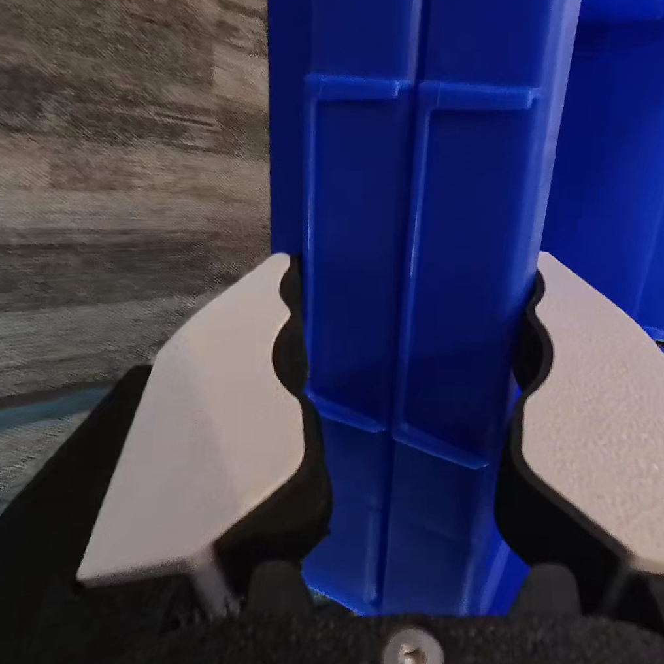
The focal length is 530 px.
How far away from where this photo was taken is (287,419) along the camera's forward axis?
8.3 centimetres

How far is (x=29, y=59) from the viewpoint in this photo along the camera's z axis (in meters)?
1.076

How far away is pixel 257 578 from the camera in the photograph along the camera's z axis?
6.3 cm

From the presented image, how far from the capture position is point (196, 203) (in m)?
1.394

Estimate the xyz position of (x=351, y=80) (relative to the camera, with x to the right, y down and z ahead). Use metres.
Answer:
(0.005, -0.050, 0.101)

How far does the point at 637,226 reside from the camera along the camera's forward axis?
0.312m

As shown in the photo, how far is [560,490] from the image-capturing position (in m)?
0.067

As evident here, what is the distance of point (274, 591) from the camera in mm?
62

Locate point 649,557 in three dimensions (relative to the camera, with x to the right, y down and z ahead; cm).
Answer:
(3.8, 2.6, 5.9)

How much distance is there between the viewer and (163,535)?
70mm

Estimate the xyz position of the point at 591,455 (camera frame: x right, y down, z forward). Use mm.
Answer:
(37, 17, 71)

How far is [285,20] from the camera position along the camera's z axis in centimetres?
11.3
